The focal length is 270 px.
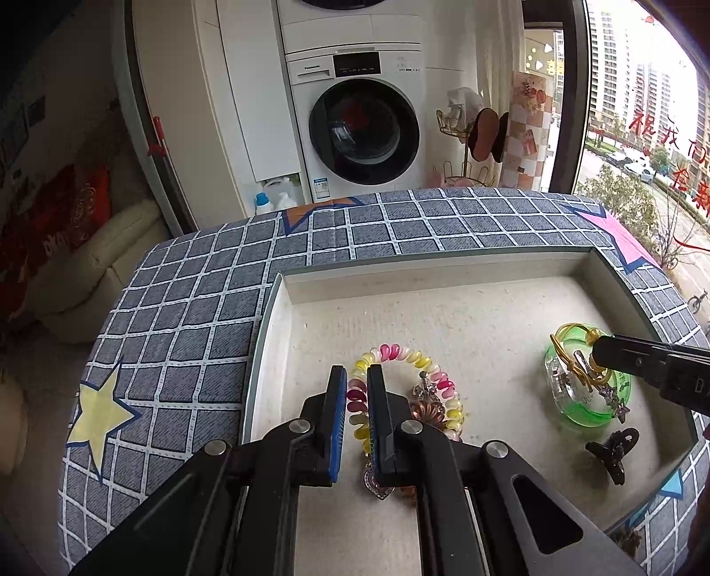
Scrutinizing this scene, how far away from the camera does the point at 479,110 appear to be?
887 millimetres

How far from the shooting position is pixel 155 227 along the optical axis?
914 millimetres

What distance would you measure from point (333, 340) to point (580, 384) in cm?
17.3

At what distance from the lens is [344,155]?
1118mm

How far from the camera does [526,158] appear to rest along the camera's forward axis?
754mm

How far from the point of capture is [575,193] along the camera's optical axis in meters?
0.85

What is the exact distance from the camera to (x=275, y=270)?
0.26 m

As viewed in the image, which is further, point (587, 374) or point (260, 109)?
point (260, 109)

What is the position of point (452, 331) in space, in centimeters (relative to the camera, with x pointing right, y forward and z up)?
(6.7, 18.6, -2.0)

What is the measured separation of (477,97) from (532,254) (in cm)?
118.5

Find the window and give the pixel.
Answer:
(644, 133)

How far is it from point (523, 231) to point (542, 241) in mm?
26

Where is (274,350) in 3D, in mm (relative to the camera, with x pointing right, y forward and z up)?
(-55, 171, -31)

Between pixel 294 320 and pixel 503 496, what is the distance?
187 mm

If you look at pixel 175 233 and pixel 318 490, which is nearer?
pixel 318 490

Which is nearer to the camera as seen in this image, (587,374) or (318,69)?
(587,374)

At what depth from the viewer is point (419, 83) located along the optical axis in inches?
36.18

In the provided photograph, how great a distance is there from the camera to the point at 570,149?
728mm
